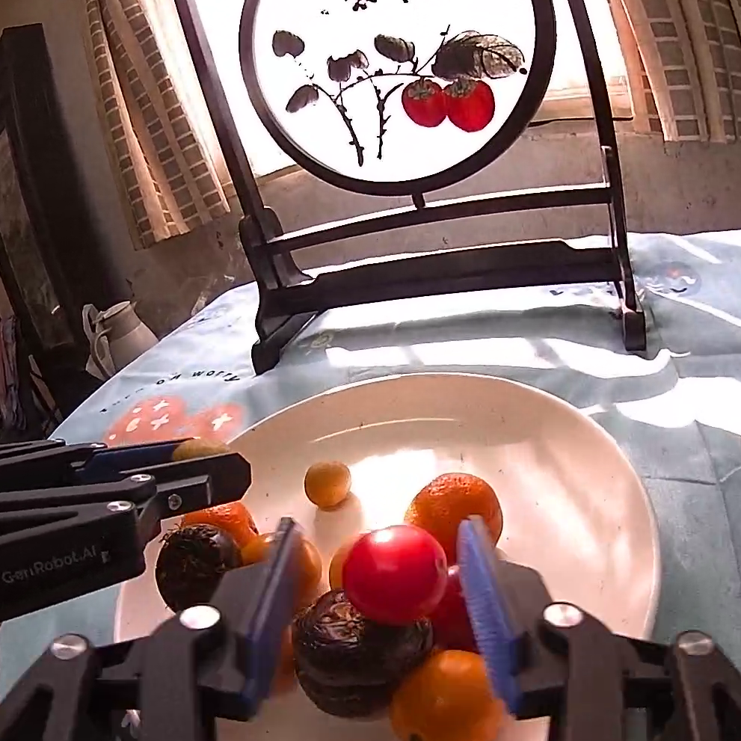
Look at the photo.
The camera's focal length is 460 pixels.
Q: Versus the white jug, is the red tomato at (395,571) further right or further left in the image?
A) left
B) right
A: B
Q: Pick farther or closer: relative to the camera, which way must the red tomato at (395,571) move to reach the white jug?
A) farther
B) closer
A: A
Q: Relative to the white jug, tell me if the yellow-orange tomato at (445,712) is right or left in the image.
A) right
B) left
A: A
Q: To get the yellow-orange tomato at (445,712) over to the white jug, would it have to move closer to the camera or farther from the camera?
A) closer
B) farther
A: B
Q: Which vertical direction in the frame gets the yellow-orange tomato at (445,712) over to the red tomato at (395,571)?
A) up
B) down
A: A
Q: I need to know whether the red tomato at (395,571) is too wide for fingers that open to 2.6 inches. Is it?
A) No
B) Yes
A: A
Q: Quick one: in the image, is the red tomato at (395,571) down or up from the white jug?
A) up
B) down
A: B
